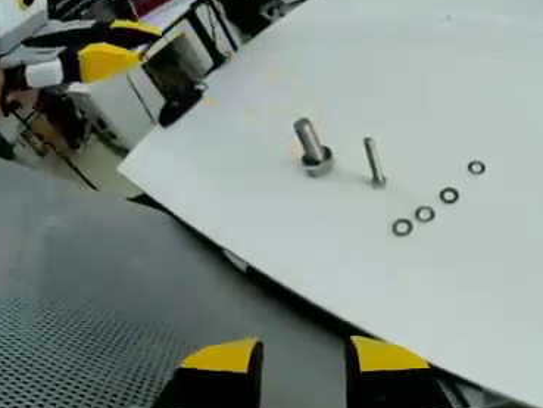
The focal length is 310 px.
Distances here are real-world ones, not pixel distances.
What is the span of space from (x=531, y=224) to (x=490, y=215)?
4.3 cm

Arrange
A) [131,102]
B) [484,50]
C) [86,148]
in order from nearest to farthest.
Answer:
[484,50] < [131,102] < [86,148]

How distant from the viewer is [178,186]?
1.507 ft

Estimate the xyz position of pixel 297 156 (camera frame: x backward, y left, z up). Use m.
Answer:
(-0.385, -0.033, 0.059)

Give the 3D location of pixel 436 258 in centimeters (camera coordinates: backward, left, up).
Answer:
(-23.5, -13.9, -4.7)

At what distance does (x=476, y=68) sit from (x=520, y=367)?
39.5 centimetres

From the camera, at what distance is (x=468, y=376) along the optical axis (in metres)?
0.166

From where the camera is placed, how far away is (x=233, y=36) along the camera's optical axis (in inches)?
97.70

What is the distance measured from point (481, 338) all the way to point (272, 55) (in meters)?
0.638

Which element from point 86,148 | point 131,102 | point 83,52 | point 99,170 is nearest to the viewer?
point 83,52

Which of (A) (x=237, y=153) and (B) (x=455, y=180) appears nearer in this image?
(B) (x=455, y=180)

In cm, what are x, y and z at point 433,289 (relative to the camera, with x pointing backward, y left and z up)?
(-22.1, -13.0, -7.0)

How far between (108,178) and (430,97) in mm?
2765

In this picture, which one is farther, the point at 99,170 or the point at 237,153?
the point at 99,170

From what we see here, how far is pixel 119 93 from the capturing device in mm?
2126

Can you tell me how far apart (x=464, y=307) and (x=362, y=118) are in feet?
0.870

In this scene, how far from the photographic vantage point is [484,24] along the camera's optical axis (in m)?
0.408

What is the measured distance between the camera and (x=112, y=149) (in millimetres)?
2932

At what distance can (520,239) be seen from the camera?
0.204m

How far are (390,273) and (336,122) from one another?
0.224 meters

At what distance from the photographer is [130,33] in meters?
0.232

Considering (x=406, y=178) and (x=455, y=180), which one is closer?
(x=455, y=180)

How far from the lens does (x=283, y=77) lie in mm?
536
